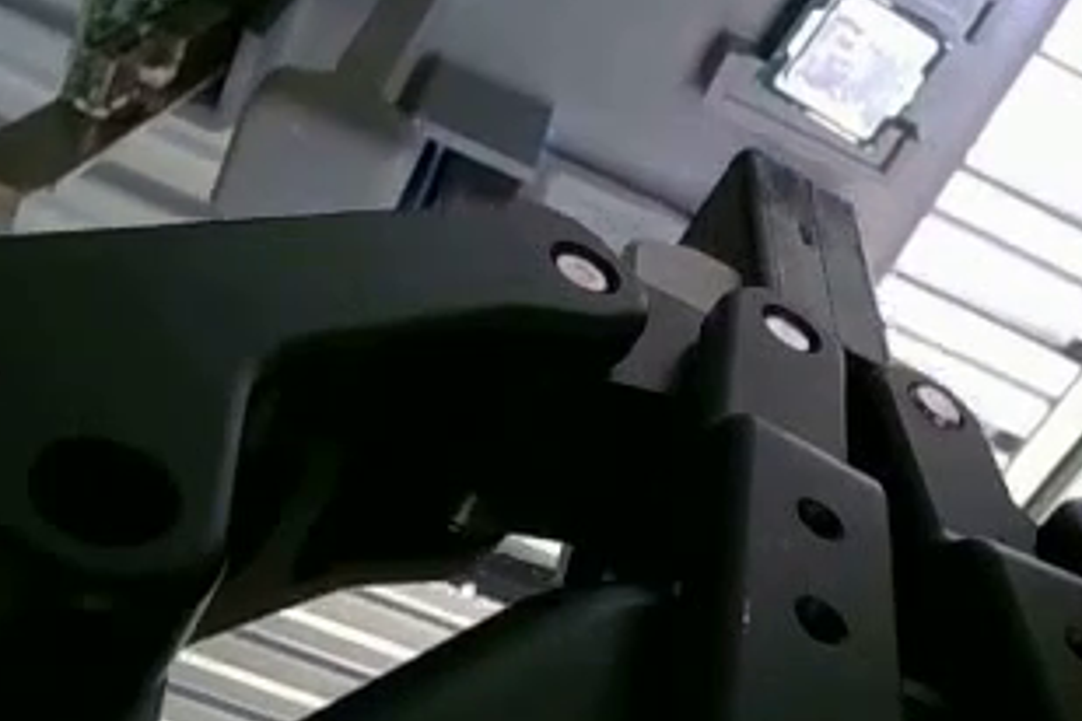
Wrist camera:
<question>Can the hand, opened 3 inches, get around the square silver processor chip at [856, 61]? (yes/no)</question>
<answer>Yes</answer>
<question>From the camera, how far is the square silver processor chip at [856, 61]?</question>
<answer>It's about 0.354 metres away.</answer>
